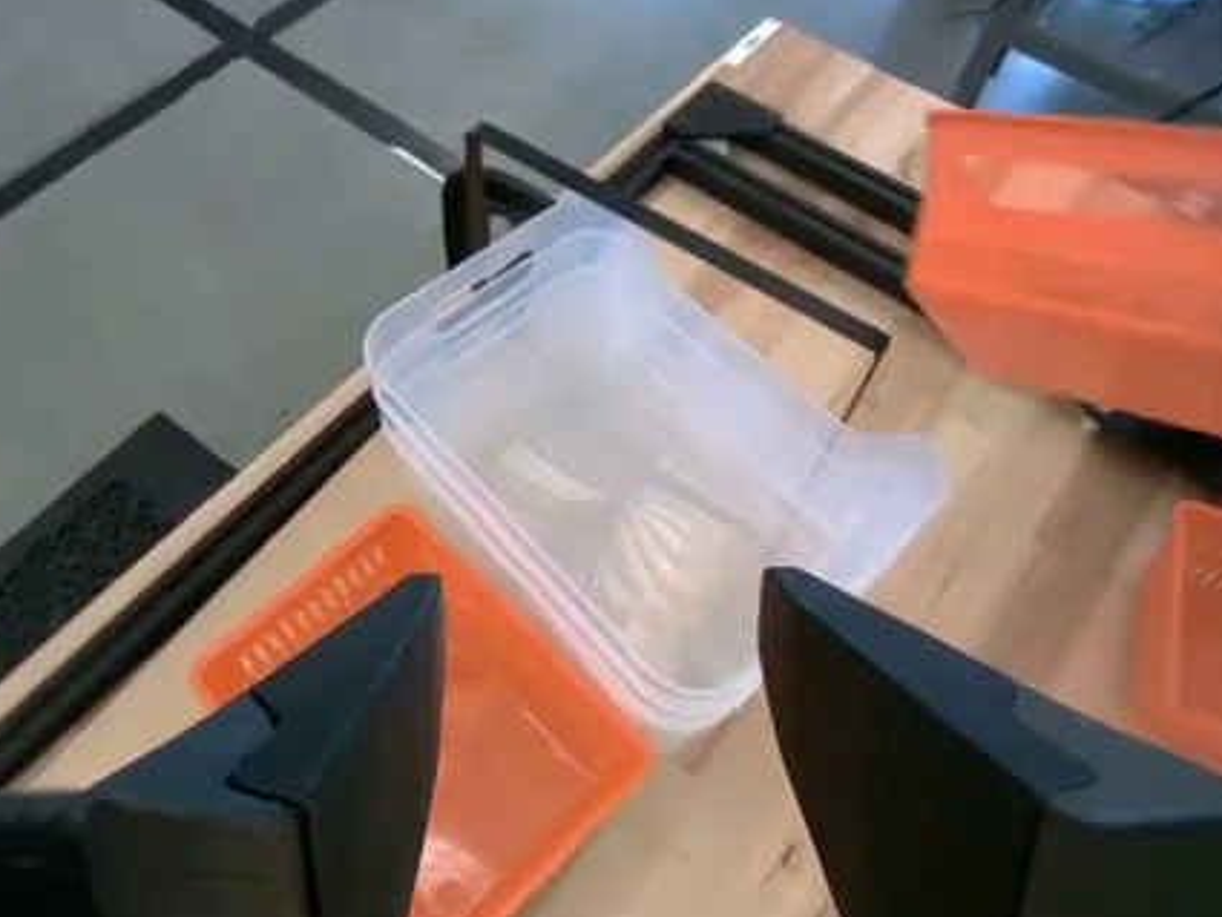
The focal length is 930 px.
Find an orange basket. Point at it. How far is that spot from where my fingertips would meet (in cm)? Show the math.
Where the fingertips would meet: pixel (601, 615), depth ≈ 11.0 cm
Orange basket: pixel (1168, 271), depth ≈ 26.1 cm
Ahead = object depth - fingertip depth = 26.1 - 11.0 = 15.1 cm
Right of the fingertips ≈ 17.5 cm
Down from the fingertips ≈ -7.0 cm
Distance = √(ahead² + right² + down²) = √(15.1² + 17.5² + (-7.0)²) = 24.2 cm
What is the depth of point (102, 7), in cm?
213.3
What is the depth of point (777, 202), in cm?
61.4
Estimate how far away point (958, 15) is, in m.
2.087
